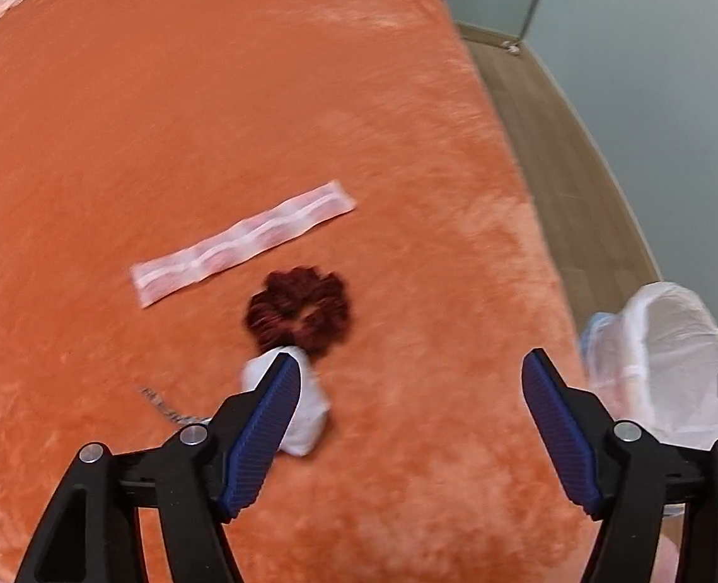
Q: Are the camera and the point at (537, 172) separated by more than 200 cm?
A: No.
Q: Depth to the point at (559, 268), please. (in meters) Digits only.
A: 1.006
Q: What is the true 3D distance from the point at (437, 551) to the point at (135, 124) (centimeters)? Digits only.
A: 54.5
